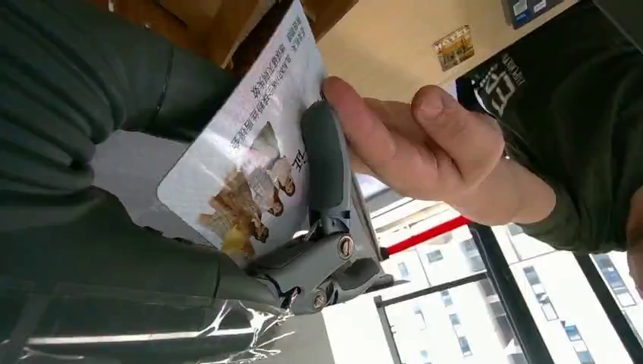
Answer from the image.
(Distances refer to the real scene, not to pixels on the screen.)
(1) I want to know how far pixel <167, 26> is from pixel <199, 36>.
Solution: 3 cm
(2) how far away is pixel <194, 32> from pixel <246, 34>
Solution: 7 cm
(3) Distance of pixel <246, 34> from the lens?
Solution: 24 cm
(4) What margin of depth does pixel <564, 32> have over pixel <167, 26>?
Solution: 32 cm
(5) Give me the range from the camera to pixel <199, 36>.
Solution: 28 cm
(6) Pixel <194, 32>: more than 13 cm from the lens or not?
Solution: yes
